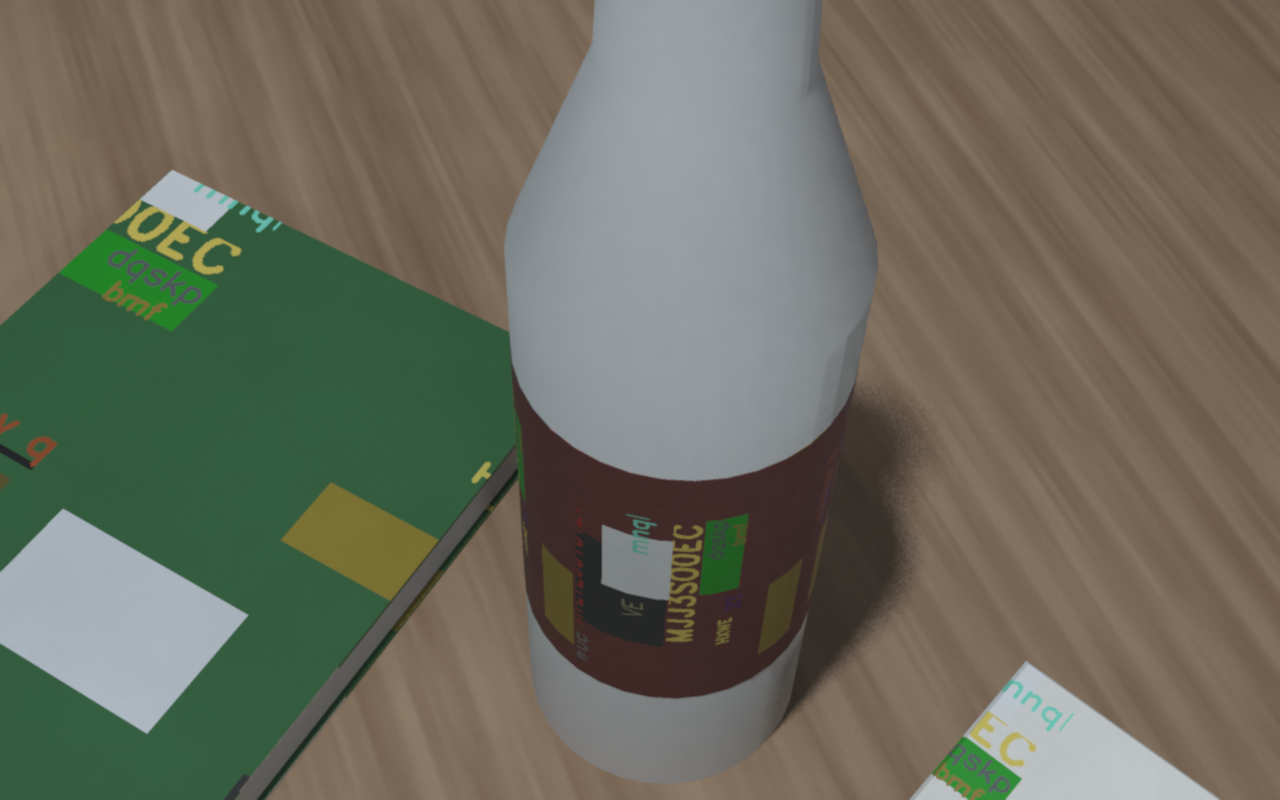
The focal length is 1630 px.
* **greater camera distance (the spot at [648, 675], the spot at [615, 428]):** spot at [648, 675]
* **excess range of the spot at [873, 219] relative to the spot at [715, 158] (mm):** 234
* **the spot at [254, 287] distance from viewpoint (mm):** 417
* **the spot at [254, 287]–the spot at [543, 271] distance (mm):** 191
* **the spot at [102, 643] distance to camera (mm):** 354
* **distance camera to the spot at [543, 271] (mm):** 246
